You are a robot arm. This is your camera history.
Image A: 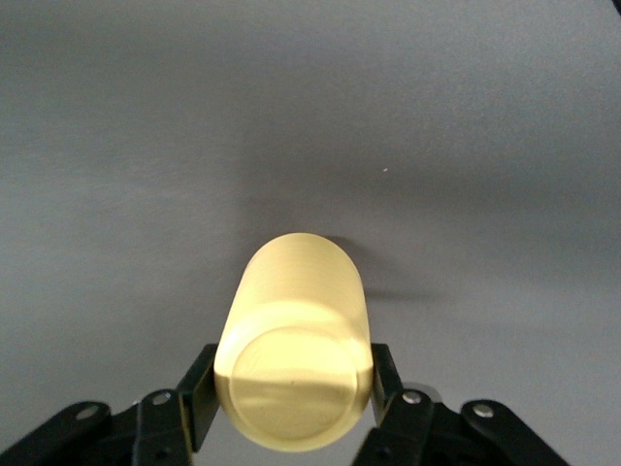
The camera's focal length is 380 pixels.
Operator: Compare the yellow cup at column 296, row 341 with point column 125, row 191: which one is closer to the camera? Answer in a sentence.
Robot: Out of the yellow cup at column 296, row 341 and point column 125, row 191, closest to the camera is the yellow cup at column 296, row 341.
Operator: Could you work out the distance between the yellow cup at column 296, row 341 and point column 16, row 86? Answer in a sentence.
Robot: The actual distance between the yellow cup at column 296, row 341 and point column 16, row 86 is close to 0.224 meters.
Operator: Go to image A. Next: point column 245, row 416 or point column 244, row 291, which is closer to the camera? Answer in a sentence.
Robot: Between point column 245, row 416 and point column 244, row 291, the one more in the foreground is point column 245, row 416.
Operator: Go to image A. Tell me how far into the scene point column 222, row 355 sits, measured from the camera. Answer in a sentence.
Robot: The estimated depth of point column 222, row 355 from the camera is 0.131 meters.
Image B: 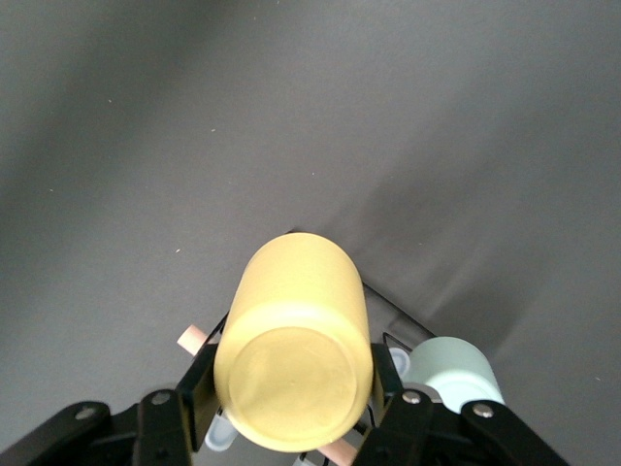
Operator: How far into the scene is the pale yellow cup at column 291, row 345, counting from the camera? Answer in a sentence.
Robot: The camera's distance to the pale yellow cup at column 291, row 345 comes out to 0.124 meters.
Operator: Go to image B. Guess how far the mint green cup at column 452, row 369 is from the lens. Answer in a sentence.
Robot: The mint green cup at column 452, row 369 lies at roughly 0.249 meters from the camera.
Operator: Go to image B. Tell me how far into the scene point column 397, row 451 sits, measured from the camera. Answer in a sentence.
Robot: The camera is separated from point column 397, row 451 by 0.084 meters.
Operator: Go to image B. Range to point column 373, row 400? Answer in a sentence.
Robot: Relative to the camera, point column 373, row 400 sits at a depth of 0.139 meters.
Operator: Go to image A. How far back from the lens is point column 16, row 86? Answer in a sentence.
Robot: The z-distance from the camera to point column 16, row 86 is 0.216 meters.
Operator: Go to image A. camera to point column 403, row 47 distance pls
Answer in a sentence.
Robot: The range from the camera to point column 403, row 47 is 0.211 meters.
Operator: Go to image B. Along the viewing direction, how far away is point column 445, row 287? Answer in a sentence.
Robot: Seen from the camera, point column 445, row 287 lies at a depth of 0.388 meters.
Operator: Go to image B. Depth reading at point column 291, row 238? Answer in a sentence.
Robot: Point column 291, row 238 appears at a camera distance of 0.192 meters.
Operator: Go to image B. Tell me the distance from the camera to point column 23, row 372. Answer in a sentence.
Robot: The range from the camera to point column 23, row 372 is 0.412 meters.
